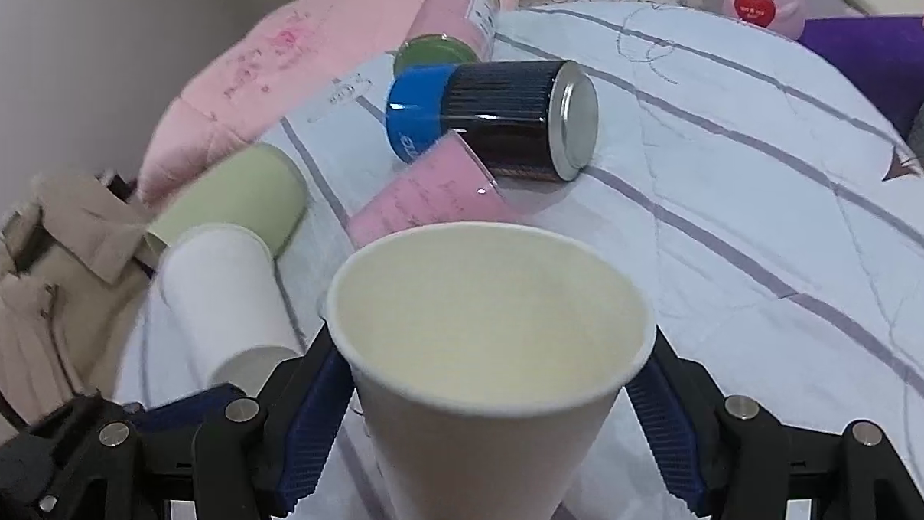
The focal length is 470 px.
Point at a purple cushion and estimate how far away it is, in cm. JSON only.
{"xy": [855, 47], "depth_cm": 45.1}
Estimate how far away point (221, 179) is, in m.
0.26
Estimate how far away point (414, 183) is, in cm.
20.7
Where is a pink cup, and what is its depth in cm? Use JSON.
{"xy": [447, 185], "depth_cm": 20.1}
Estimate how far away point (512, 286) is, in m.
0.13
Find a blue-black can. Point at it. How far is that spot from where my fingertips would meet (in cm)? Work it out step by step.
Where the fingertips would meet: pixel (492, 326), depth: about 12.9 cm
Blue-black can: pixel (528, 119), depth: about 22.5 cm
Ahead = object depth - fingertip depth = 22.5 - 12.9 = 9.6 cm
Right of the fingertips: about 1.8 cm
Down from the fingertips: about -7.3 cm
Straight-line distance = sqrt(ahead^2 + right^2 + down^2) = sqrt(9.6^2 + 1.8^2 + (-7.3)^2) = 12.2 cm
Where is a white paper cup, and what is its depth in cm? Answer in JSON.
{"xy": [218, 275], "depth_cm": 20.3}
